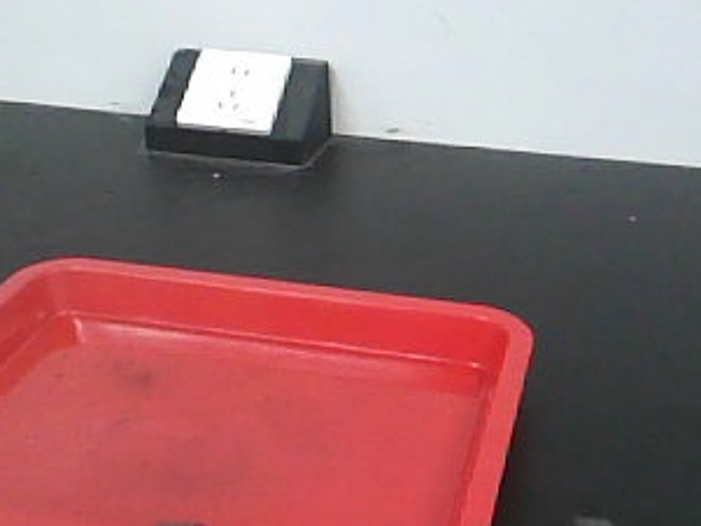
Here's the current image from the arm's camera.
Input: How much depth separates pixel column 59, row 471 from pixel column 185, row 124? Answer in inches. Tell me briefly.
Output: About 16.5 in further away.
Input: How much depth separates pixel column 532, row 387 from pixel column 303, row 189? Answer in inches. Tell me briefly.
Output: About 11.0 in further away.
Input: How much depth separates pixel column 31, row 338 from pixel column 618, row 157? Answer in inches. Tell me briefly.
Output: About 11.7 in further away.
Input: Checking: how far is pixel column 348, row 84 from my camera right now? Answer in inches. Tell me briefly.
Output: 41.9 in or so.
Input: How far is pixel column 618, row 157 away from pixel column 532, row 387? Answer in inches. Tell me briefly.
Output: ~15.9 in
